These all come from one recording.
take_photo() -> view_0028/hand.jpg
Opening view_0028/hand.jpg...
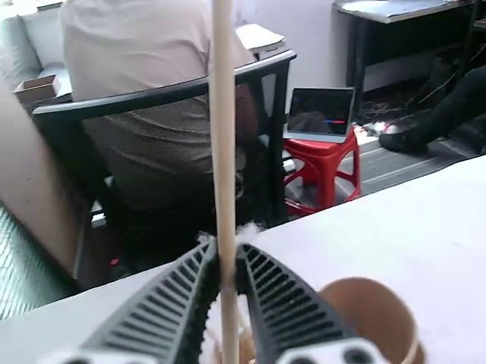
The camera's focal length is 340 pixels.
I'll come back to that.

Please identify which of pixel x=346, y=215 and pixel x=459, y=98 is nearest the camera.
Pixel x=346, y=215.
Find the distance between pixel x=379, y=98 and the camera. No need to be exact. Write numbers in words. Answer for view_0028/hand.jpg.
Two hundred fifty-eight centimetres.
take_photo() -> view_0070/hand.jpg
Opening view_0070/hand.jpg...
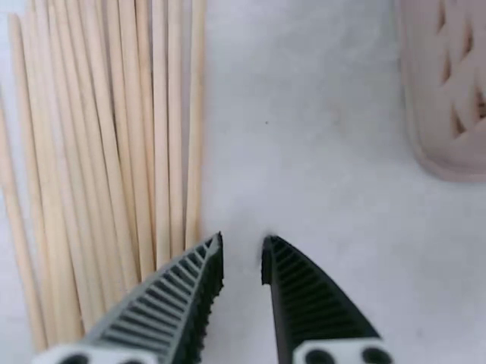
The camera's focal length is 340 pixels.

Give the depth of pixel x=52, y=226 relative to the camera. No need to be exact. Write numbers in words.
Sixteen centimetres.
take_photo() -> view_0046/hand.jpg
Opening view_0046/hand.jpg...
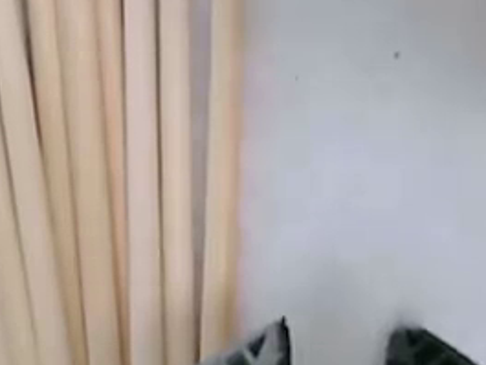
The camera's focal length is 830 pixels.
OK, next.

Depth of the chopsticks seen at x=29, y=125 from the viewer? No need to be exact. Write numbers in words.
Seventeen centimetres.
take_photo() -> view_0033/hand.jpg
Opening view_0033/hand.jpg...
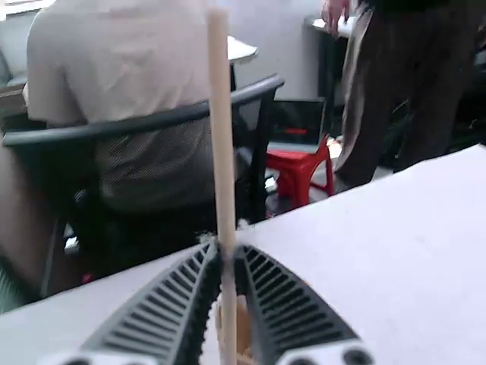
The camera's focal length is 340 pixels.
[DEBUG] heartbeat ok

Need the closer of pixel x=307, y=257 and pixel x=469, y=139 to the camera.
Pixel x=307, y=257.
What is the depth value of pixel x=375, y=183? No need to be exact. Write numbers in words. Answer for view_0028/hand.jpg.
One hundred eighty-two centimetres.
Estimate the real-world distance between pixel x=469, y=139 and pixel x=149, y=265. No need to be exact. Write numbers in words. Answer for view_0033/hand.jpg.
Two hundred fifteen centimetres.
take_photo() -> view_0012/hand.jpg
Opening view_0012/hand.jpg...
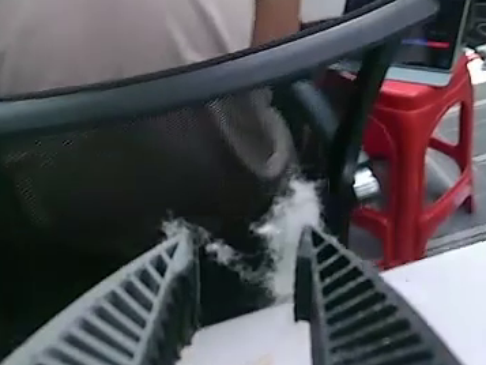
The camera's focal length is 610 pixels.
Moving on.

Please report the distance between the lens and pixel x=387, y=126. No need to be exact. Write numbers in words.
One hundred twenty-nine centimetres.
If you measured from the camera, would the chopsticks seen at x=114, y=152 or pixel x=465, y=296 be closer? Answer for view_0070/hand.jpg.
Pixel x=465, y=296.
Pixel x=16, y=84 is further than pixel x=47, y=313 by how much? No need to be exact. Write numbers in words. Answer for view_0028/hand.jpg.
Ninety-two centimetres.
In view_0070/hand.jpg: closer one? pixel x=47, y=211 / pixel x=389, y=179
Pixel x=389, y=179.
